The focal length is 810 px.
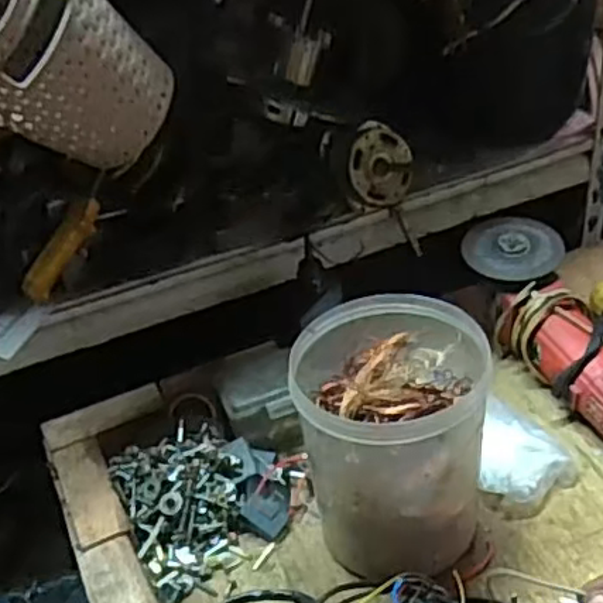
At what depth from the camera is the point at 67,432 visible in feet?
2.410

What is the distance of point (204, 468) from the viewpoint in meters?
0.663

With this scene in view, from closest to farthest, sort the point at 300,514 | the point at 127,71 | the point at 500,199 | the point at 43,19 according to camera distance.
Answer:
the point at 43,19 < the point at 127,71 < the point at 300,514 < the point at 500,199

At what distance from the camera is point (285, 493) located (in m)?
0.661

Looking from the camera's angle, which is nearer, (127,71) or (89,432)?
(127,71)

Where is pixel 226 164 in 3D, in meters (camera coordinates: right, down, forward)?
(-0.074, -0.137, 0.889)

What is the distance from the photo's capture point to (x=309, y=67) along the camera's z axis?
0.862m

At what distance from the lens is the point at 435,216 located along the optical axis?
88.8 cm

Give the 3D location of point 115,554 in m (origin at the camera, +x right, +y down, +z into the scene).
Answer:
(-0.142, 0.194, 0.613)

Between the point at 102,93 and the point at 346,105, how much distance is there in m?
0.395

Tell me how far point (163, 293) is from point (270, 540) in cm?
28.8

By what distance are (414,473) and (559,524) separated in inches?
7.00

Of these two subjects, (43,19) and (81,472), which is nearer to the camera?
(43,19)

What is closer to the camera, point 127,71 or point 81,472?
point 127,71

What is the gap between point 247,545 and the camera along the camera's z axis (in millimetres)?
644

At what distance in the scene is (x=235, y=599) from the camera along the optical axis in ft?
1.989

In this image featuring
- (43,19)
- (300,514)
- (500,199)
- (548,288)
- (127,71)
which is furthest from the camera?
(500,199)

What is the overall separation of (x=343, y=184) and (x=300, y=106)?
0.281ft

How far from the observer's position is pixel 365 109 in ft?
3.022

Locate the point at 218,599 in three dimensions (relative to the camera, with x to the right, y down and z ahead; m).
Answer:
(-0.065, 0.232, 0.610)

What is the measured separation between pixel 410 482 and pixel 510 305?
0.283 m

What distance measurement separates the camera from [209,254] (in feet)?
2.739

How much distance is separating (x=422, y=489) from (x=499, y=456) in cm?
16.1
